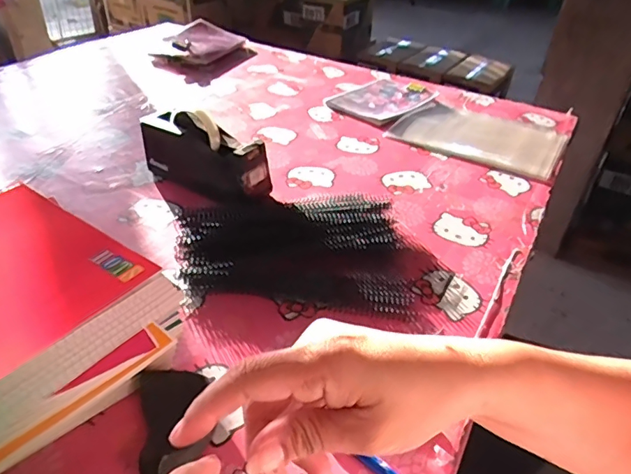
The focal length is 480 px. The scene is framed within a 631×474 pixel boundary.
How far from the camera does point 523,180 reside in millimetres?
820

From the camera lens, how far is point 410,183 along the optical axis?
0.80 metres

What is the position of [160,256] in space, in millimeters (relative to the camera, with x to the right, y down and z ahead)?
(-196, 24, 612)

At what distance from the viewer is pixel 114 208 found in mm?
696

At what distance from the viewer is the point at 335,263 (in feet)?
1.99

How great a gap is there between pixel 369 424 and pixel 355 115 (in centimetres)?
84.6

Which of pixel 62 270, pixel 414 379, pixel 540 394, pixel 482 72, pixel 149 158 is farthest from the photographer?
pixel 482 72

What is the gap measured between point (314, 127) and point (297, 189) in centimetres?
23.0

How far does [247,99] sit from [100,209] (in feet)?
1.54

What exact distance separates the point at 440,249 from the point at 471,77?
2114 mm

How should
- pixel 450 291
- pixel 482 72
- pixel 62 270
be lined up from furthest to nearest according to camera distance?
pixel 482 72 → pixel 450 291 → pixel 62 270

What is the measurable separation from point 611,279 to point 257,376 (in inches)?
82.28

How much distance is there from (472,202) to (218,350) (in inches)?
18.23

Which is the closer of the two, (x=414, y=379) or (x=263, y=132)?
(x=414, y=379)

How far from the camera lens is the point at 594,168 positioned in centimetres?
187.3

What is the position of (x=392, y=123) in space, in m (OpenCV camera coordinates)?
(0.156, -0.229, 0.976)

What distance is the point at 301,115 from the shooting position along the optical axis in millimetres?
1000

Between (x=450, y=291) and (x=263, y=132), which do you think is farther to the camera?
(x=263, y=132)

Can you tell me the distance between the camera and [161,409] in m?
0.45

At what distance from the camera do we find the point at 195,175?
72.4cm

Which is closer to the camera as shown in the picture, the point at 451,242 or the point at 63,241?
the point at 63,241

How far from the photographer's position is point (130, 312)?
36.8 cm

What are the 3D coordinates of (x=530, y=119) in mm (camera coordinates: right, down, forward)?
(469, -255, 1054)
